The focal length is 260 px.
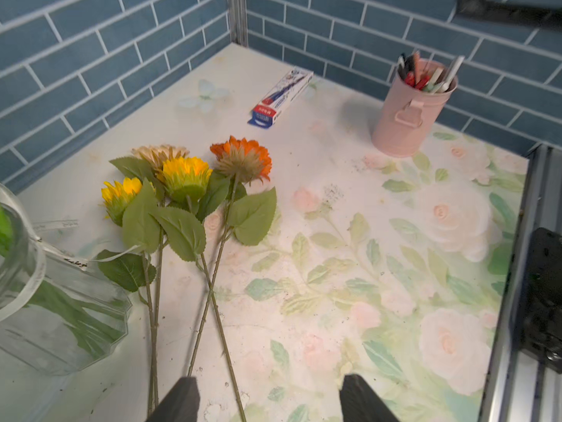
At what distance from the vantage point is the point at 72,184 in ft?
1.385

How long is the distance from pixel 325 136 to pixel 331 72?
24.8cm

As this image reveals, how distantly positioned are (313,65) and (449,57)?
0.978ft

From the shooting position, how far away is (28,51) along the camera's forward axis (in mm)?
381

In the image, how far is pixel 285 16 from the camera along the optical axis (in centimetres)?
65.6

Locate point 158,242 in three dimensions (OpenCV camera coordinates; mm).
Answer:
(-172, 42, 353)

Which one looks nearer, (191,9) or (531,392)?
(531,392)

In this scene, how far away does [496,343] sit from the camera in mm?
339

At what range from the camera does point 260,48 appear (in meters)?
0.743

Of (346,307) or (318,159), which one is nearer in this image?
(346,307)

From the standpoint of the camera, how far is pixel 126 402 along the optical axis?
0.875 ft

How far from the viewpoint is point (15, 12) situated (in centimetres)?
35.7

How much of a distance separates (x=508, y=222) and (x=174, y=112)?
63.2cm

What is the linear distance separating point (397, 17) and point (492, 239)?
1.392 ft

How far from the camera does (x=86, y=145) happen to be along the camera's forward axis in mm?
471

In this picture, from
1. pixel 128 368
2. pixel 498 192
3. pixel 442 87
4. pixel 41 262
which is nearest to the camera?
pixel 41 262

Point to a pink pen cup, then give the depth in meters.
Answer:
(415, 107), 0.436 meters

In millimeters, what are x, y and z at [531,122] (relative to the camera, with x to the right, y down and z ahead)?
(474, -155, 531)
